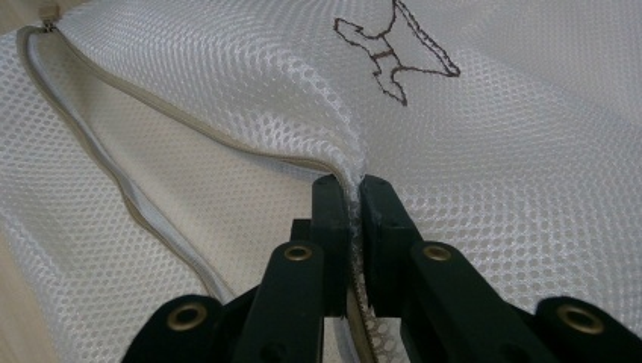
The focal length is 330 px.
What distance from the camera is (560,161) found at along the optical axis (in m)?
0.186

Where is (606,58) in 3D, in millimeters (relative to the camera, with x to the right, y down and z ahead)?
(196, -84, 224)

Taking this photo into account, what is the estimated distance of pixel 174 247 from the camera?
163 millimetres

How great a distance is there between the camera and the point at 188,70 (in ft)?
0.507

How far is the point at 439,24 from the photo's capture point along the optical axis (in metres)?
0.233

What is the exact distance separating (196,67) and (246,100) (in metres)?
0.032

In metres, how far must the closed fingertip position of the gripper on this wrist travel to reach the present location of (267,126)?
0.055

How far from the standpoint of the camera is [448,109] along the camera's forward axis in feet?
0.686

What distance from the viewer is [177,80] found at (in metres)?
0.161

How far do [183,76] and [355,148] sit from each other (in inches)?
3.73

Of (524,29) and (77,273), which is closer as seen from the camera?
(77,273)

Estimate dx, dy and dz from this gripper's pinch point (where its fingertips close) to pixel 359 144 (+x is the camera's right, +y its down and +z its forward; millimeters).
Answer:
(5, -20, 6)

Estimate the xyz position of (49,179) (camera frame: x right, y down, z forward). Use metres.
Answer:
(-0.151, -0.001, 0.181)

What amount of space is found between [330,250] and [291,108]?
0.236 ft

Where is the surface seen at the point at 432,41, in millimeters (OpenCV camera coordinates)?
(78, -97, 227)

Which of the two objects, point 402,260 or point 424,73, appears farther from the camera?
point 424,73

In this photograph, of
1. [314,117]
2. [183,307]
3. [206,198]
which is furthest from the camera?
[206,198]

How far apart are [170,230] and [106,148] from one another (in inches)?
2.83

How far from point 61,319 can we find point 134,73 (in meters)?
0.123

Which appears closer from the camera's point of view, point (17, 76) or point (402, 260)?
point (402, 260)

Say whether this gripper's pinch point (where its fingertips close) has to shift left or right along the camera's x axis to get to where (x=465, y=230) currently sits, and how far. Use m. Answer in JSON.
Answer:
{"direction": "right", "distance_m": 0.055}

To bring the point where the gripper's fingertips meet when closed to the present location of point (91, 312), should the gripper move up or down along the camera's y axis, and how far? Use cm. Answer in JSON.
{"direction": "down", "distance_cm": 5.1}

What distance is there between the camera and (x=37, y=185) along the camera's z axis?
0.179 metres

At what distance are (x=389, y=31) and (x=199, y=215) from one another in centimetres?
17.1

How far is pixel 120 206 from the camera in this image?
0.576ft

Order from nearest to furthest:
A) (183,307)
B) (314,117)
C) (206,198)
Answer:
(183,307)
(314,117)
(206,198)

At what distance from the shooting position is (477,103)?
0.690 ft
